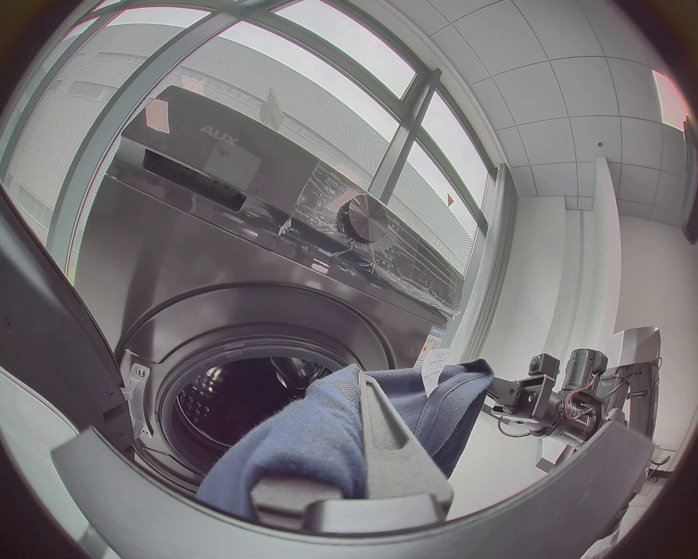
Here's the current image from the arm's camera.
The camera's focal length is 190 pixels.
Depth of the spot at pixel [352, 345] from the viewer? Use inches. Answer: Approximately 10.4 in.
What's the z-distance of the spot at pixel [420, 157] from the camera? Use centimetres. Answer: Approximately 127.2 cm.
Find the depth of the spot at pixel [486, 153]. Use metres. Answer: Approximately 1.736 m.
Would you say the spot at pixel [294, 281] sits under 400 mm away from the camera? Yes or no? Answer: Yes.
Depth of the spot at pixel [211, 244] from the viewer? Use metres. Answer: Approximately 0.155 m.
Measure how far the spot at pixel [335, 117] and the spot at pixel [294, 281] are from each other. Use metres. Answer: Approximately 1.255 m.
